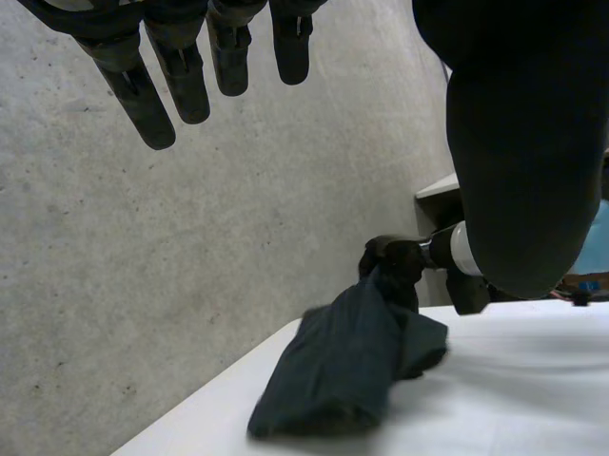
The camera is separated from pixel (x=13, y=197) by 558 mm.
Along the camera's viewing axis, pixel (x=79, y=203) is 627 mm out.
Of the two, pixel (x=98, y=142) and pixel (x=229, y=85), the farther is pixel (x=98, y=142).
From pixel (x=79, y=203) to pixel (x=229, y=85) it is 550 mm.
